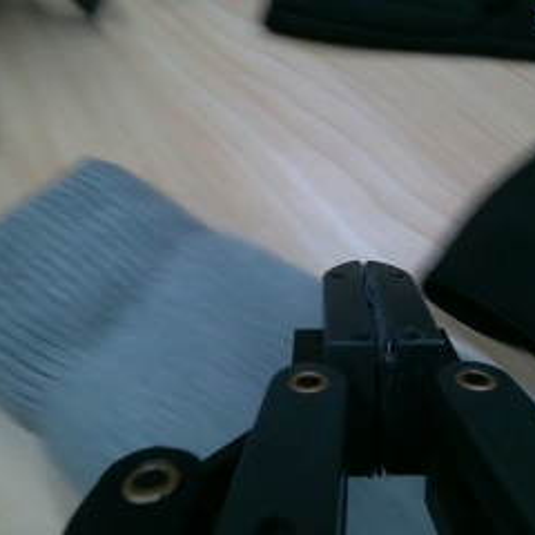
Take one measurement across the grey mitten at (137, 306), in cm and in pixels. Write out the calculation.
True size: about 9.0 cm
Endpoints: (22, 424), (213, 230)
Size in the image = sqrt((213 - 22)^2 + (424 - 230)^2) = 272 px
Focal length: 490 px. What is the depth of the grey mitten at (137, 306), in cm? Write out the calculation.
Depth = focal length * true size / size in the image = 490 * 9.0 / 272 = 16.2 cm
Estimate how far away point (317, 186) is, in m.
0.202
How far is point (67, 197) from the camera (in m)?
0.186
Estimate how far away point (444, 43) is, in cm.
24.0
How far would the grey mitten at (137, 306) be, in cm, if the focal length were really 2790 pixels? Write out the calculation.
Depth = focal length * true size / size in the image = 2790 * 9.0 / 272 = 92.3 cm
